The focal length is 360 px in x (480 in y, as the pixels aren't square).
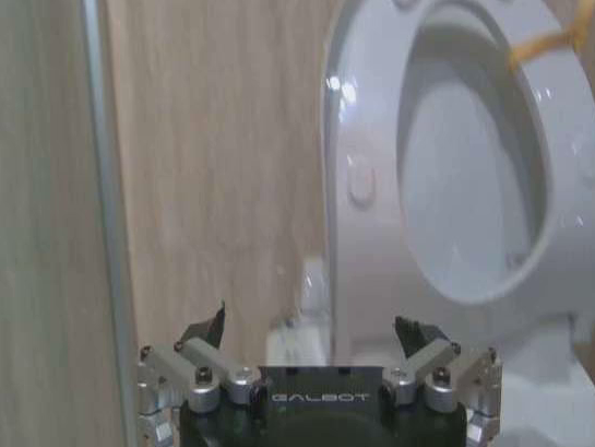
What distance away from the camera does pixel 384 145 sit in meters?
0.429

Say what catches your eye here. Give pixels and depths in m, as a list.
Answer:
- raised lid (469, 166): 0.536 m

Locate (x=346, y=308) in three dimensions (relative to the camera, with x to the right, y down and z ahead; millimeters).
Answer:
(55, 72, 404)

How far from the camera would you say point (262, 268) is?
2.468ft

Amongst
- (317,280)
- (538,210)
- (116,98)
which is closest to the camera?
(538,210)

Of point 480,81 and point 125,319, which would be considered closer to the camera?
point 480,81

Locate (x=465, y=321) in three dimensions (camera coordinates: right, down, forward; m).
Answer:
(0.197, 0.086, 0.418)

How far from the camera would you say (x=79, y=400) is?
2.292 feet

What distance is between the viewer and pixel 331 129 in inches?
17.11

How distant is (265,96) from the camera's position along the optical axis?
0.747m

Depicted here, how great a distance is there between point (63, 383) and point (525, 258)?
83.7 centimetres

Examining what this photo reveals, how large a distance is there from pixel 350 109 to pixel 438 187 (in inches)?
7.47

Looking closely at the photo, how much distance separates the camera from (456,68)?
53.3cm

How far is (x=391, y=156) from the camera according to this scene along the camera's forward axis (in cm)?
42.6

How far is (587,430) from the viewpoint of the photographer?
40.4 centimetres

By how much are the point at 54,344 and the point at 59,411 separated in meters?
0.099

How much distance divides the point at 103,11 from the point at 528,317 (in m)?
0.832

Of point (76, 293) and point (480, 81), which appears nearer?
point (480, 81)
